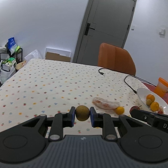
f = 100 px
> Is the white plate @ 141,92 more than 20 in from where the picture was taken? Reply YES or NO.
NO.
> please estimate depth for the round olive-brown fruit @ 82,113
Close to 5.1 in.
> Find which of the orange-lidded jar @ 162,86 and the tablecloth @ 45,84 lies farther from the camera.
The orange-lidded jar, by depth.
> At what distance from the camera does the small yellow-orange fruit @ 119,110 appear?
Estimated at 10.1 in.
